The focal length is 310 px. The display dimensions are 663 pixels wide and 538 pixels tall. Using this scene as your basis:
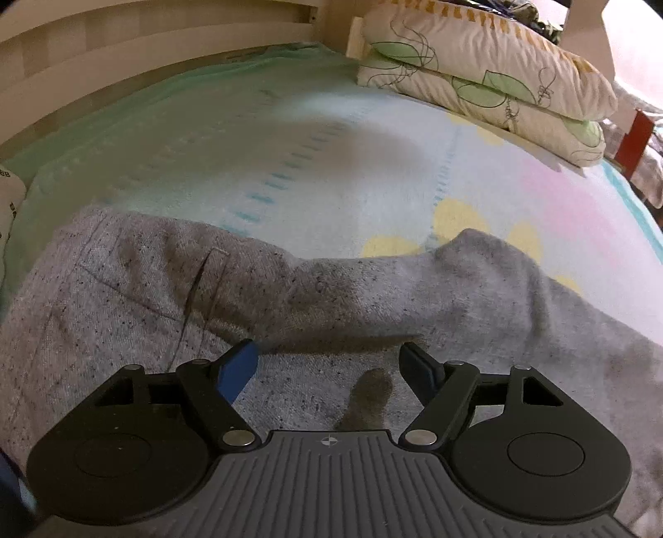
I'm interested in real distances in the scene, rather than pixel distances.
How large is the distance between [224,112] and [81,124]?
0.291 metres

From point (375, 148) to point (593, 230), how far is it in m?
0.403

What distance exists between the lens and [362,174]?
36.4 centimetres

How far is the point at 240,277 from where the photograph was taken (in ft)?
0.512

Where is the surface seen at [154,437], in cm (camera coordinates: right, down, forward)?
(-3.9, 3.6, 5.4)

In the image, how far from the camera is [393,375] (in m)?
0.150

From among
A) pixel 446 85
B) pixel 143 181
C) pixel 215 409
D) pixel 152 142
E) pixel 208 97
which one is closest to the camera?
pixel 215 409

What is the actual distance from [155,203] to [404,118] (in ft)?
1.509

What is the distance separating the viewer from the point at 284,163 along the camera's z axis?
0.360m

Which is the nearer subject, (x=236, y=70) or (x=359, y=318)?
(x=359, y=318)

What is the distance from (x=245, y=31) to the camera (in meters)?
0.611

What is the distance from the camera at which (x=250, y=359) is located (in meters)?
0.126

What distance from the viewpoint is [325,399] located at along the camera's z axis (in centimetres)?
14.1

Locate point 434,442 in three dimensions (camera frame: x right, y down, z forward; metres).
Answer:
(0.023, 0.037, 0.059)

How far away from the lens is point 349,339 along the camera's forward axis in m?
0.154

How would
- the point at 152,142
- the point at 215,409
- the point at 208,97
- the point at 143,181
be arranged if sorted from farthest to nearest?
1. the point at 208,97
2. the point at 152,142
3. the point at 143,181
4. the point at 215,409

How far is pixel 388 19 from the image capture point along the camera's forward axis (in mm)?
538

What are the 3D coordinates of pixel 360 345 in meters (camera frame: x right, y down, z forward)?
(0.016, 0.036, 0.154)

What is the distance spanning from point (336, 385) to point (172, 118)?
49.8 centimetres

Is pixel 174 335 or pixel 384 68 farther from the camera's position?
pixel 384 68

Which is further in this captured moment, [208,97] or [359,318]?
[208,97]

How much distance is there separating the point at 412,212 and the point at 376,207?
1.56 inches

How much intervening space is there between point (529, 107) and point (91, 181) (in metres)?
0.843
